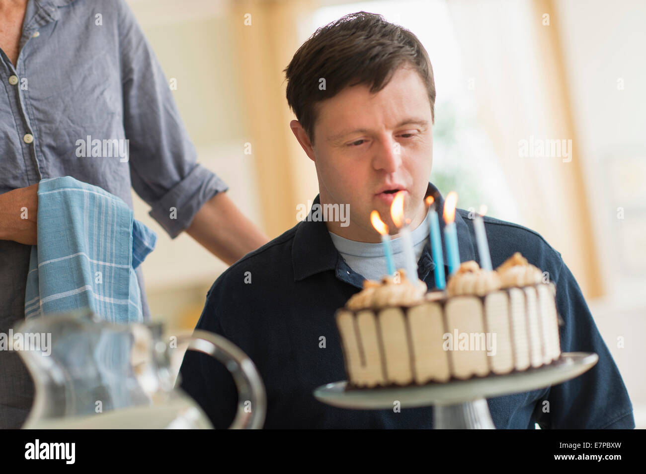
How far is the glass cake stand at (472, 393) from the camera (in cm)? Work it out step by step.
Edges: (313, 395), (598, 359)
Physical span ≈ 33.9 cm
Apparent span = √((598 − 313)² + (395 − 359)²) = 287 px
Focal length ≈ 1680 px
Distance = focal length × physical span ÷ apparent span = 1680 × 33.9 ÷ 287 = 198.4 cm
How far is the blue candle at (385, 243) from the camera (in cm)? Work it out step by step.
Edges: (374, 210), (394, 275)
Physical span ≈ 8.6 cm
Apparent span = √((394 − 374)² + (275 − 210)²) = 68 px
Distance = focal length × physical span ÷ apparent span = 1680 × 8.6 ÷ 68 = 212.5 cm
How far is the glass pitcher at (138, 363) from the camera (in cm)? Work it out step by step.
Edges: (28, 370), (257, 371)
Physical span ≈ 25.6 cm
Apparent span = √((257 − 28)² + (371 − 370)²) = 229 px
Distance = focal length × physical span ÷ apparent span = 1680 × 25.6 ÷ 229 = 187.8 cm
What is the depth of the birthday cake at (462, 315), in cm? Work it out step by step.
Edges: (341, 341), (556, 302)
Physical span ≈ 26.3 cm
Apparent span = √((556 − 341)² + (341 − 302)²) = 219 px
Distance = focal length × physical span ÷ apparent span = 1680 × 26.3 ÷ 219 = 201.8 cm
